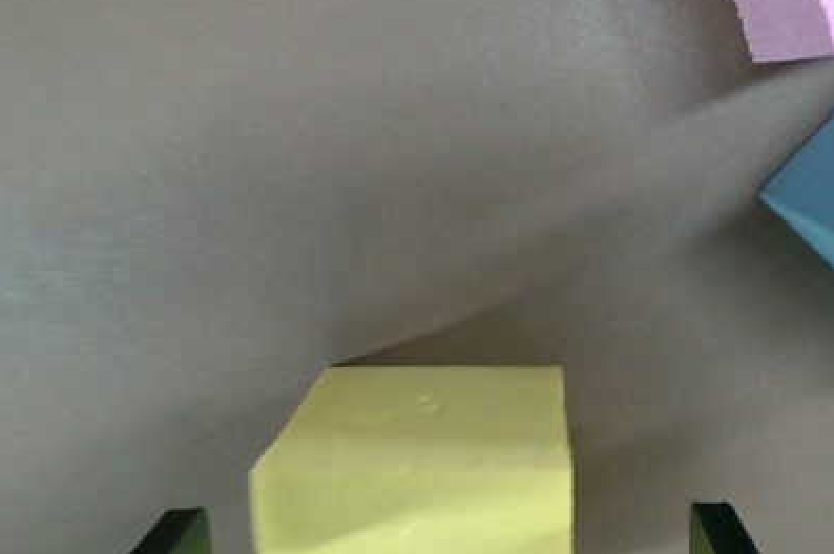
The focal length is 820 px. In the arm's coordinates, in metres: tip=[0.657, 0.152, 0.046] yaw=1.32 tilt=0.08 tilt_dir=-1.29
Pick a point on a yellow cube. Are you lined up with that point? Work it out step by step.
Yellow cube: at (412, 487)
Going straight down, the gripper lands at: (451, 519)
Error right in the picture ~ -0.006 m
Error up in the picture ~ 0.012 m
Picture right, in the arm's axes = (cos(yaw), sin(yaw)) = (cos(1.32), sin(1.32)) = (0.248, 0.969)
Picture up, in the arm's axes = (-sin(yaw), cos(yaw)) = (-0.969, 0.248)
Move = error right * picture right + error up * picture up = -0.006 * (0.248, 0.969) + 0.012 * (-0.969, 0.248) = (-0.013, -0.003) m
New position = tip + move = (0.657, 0.152) + (-0.013, -0.003) = (0.644, 0.149) m
Distance to move = sqrt((-0.013)**2 + (-0.003)**2) = 0.013 m
Lined up (within 0.02 m)? 0.013 < 0.02, so yes
